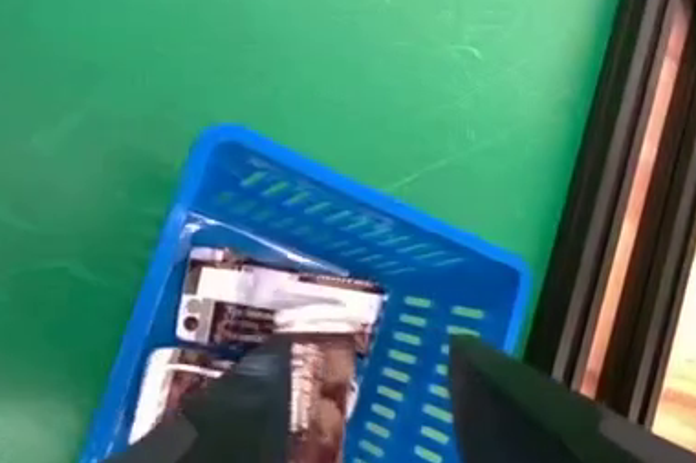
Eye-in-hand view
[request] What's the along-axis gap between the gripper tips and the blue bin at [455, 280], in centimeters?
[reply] It's 9.6 centimeters.
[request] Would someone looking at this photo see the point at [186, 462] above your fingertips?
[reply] No.
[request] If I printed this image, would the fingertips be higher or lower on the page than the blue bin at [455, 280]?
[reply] In the image, the fingertips appear lower than the blue bin at [455, 280].
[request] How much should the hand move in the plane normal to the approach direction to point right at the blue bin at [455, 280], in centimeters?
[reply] Move the gripper 3.2 centimeters right and 2.1 centimeters down.
